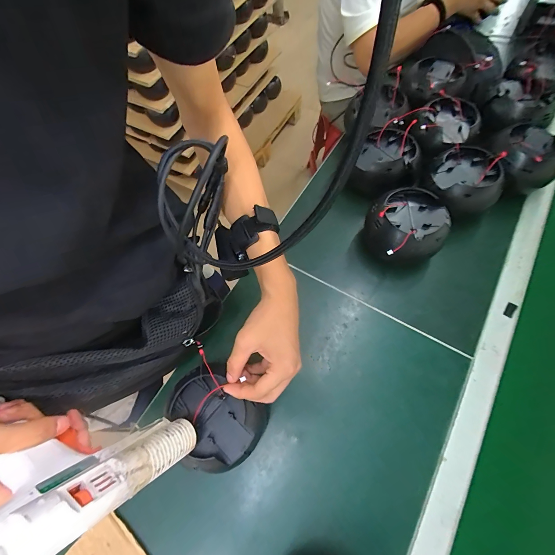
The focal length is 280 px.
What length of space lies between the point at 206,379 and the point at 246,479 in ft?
0.52

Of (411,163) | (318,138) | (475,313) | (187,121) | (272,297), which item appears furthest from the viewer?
(318,138)

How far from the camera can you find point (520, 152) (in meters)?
0.48

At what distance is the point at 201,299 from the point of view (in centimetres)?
33.5

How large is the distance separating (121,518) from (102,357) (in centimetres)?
26.0

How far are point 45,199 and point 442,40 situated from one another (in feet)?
3.07

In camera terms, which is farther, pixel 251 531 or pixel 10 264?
pixel 251 531

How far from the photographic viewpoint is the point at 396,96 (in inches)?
23.08

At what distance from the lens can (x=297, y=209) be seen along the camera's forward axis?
0.70 m

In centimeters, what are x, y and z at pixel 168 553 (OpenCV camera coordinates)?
(-14.0, 35.6, 36.6)

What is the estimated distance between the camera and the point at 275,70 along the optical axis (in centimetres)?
150.4

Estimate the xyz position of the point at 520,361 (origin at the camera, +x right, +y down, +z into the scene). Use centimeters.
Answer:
(86.6, 29.8, 100.8)

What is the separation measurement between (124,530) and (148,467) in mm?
210

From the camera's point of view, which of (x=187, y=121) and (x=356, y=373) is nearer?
(x=187, y=121)

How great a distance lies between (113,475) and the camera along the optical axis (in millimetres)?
240

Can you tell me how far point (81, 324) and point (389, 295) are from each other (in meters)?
0.44

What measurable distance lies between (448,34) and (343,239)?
0.65 meters

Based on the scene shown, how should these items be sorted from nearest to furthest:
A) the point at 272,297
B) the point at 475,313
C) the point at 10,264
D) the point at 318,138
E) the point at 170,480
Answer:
1. the point at 10,264
2. the point at 272,297
3. the point at 170,480
4. the point at 475,313
5. the point at 318,138

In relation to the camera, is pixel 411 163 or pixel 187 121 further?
pixel 411 163

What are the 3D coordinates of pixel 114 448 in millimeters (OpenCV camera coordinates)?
(-154, 162, 269)

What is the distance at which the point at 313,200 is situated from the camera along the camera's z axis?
66.5cm

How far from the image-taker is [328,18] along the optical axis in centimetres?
81.4

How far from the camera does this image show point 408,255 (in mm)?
469
